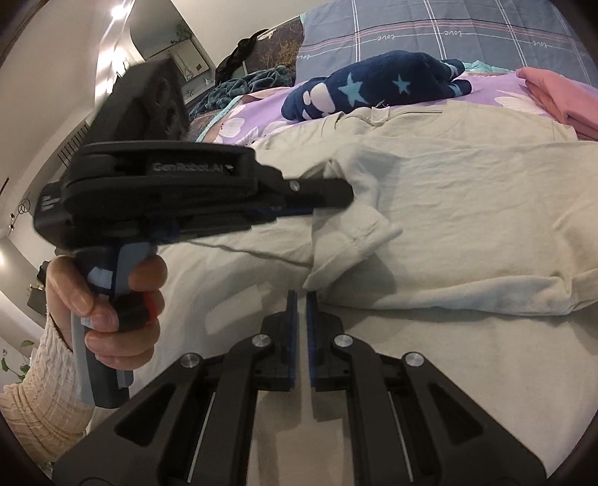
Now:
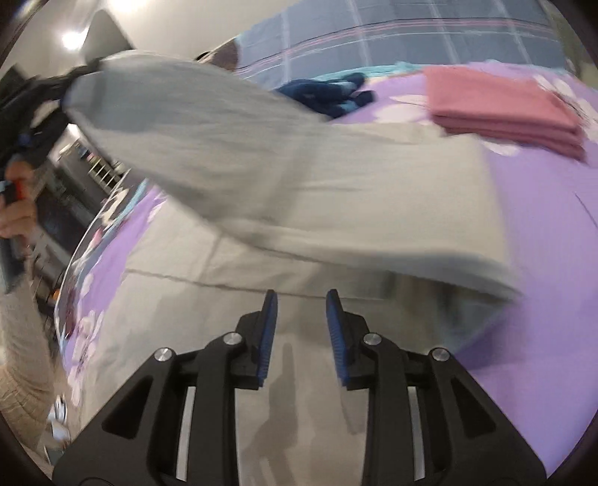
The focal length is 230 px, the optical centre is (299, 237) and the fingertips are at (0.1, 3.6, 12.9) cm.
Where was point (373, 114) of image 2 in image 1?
[494, 101]
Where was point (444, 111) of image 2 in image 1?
[574, 113]
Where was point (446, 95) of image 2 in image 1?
[567, 99]
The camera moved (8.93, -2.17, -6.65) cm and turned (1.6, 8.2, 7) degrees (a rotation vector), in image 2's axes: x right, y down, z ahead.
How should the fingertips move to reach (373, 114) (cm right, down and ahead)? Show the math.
Same point in image 1: (494, 101)
Lens distortion: too large to triangulate
Depth ~ 26.4 cm
Right of the camera ~ 9.9 cm
Down from the camera ~ -16.4 cm
From the fingertips = (right, down, depth) - fingertips = (9.9, -16.4, 26.4) - (0.1, 3.6, 12.9) = (9.8, -20.0, 13.5) cm
Between the fingers? no
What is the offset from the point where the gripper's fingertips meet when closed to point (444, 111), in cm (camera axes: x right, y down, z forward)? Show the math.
Same point in image 1: (574, 113)
Lens distortion: too large to triangulate
Depth ~ 15.8 cm
Right of the camera ~ 13.5 cm
Down from the camera ~ -11.7 cm
From the fingertips = (right, down, depth) - fingertips = (13.5, -11.7, 15.8) - (0.1, 3.6, 12.9) = (13.4, -15.3, 2.9) cm
Between the fingers? no
